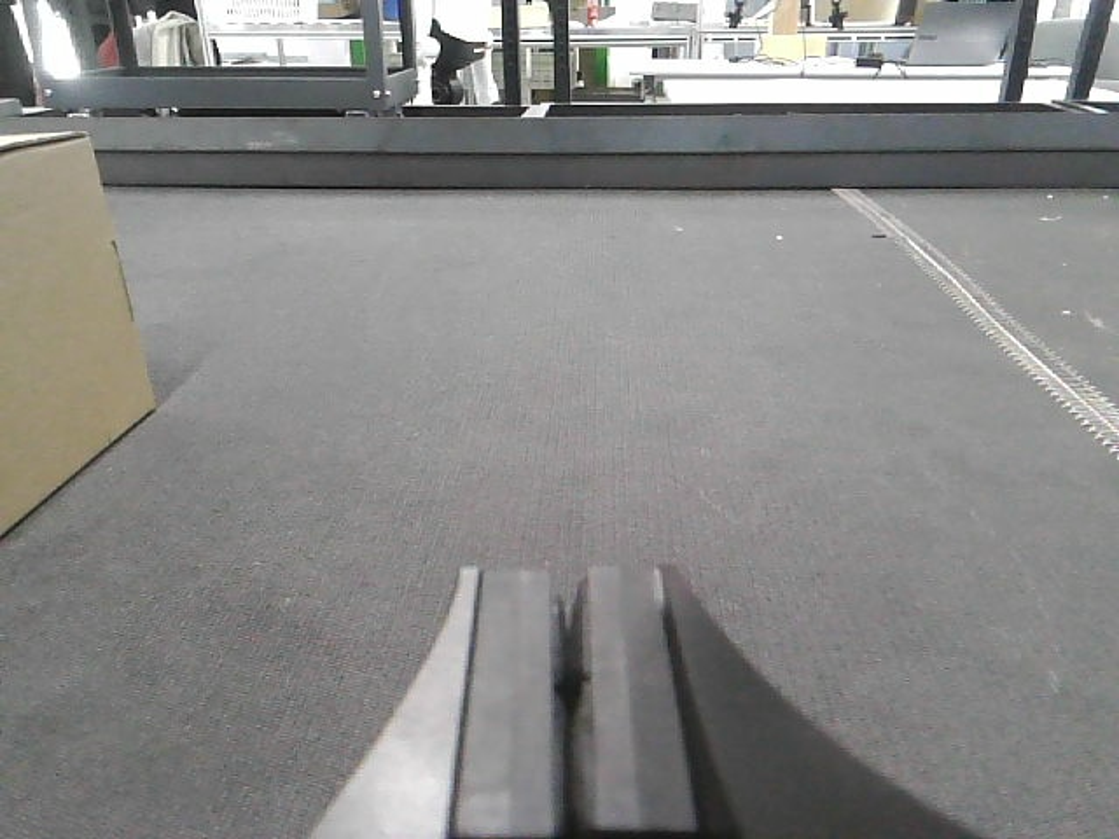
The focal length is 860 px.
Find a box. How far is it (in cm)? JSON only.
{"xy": [58, 313], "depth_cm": 41.9}
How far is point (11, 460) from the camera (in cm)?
39.4
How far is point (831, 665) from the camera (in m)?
0.30
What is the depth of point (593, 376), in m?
0.52
